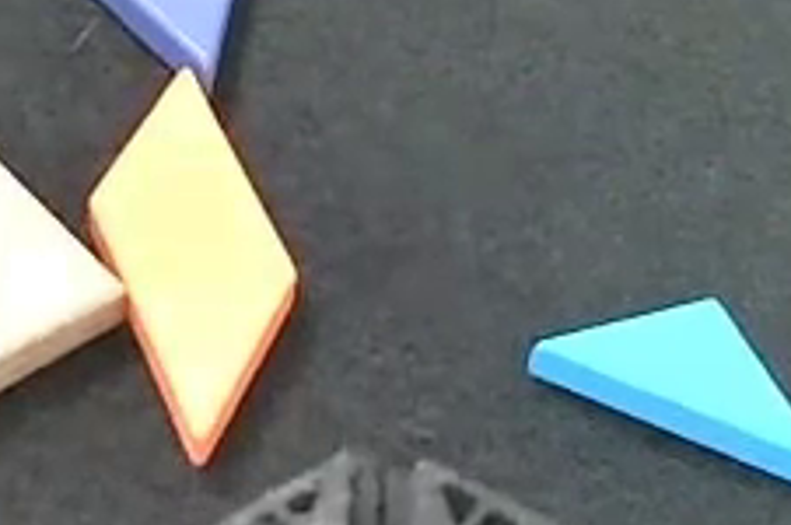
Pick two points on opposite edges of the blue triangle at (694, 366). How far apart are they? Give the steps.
Real size: about 2.3 cm
Edges: (668, 432), (720, 305)
Apparent size = sqrt((720 - 668)^2 + (432 - 305)^2) = 137 px
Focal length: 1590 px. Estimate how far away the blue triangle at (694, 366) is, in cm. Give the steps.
Distance = focal length * real size / apparent size = 1590 * 2.3 / 137 = 26.7 cm
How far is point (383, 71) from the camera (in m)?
0.298
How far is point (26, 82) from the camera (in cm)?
27.4
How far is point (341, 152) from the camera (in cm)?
28.0
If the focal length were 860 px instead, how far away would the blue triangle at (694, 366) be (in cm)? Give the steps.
Distance = focal length * real size / apparent size = 860 * 2.3 / 137 = 14.4 cm
